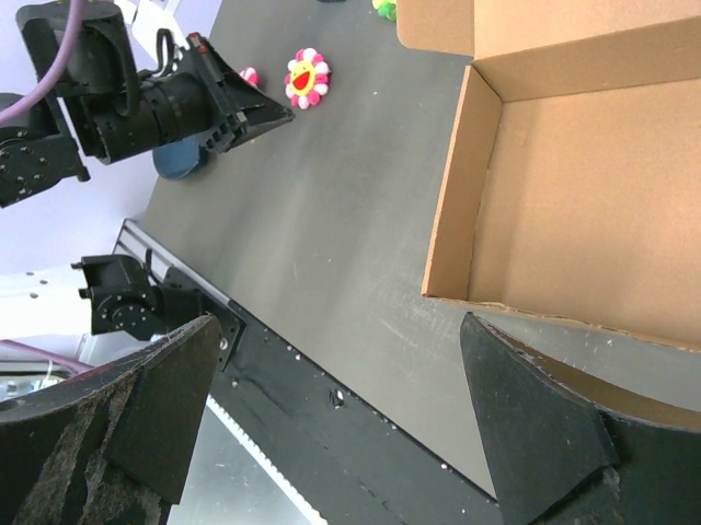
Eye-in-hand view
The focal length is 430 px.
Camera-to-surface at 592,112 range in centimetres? 32.0 cm
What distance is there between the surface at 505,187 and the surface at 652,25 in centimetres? 13.7 cm
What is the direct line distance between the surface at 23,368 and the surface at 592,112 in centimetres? 89.1 cm
